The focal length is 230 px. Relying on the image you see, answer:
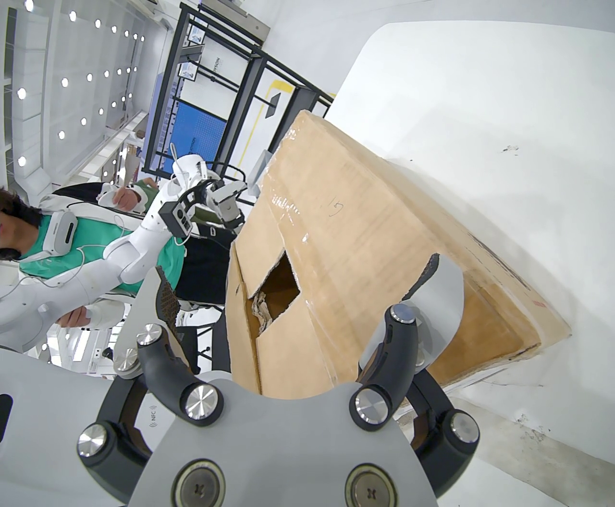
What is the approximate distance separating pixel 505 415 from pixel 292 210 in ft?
0.929

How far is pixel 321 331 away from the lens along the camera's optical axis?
0.615 feet

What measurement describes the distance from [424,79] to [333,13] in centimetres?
256.9

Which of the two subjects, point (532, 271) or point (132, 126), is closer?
point (532, 271)

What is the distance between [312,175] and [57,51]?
5.762 metres

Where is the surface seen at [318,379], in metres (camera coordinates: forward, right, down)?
(0.184, 0.018, 0.110)

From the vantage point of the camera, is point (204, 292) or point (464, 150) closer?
point (464, 150)

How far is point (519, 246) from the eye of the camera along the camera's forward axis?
0.207 m

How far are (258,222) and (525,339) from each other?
287mm

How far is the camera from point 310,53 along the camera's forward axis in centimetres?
225.9

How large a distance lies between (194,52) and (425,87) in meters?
2.366

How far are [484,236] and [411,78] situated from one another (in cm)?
28.2

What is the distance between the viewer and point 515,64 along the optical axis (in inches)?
8.87

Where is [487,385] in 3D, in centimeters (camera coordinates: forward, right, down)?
(20.2, 18.4, 13.5)

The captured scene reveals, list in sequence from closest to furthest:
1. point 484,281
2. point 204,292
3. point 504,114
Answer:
point 484,281 < point 504,114 < point 204,292

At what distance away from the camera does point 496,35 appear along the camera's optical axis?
9.62 inches

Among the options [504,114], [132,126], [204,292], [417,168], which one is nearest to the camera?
[504,114]

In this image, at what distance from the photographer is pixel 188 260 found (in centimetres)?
88.5

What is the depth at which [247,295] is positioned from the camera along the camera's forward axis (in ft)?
1.012

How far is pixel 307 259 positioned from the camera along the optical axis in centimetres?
21.7

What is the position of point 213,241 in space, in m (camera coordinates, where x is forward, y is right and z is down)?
(0.909, -0.327, -0.012)

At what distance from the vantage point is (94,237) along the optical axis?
725 millimetres

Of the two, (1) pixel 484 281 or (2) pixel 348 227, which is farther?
(2) pixel 348 227
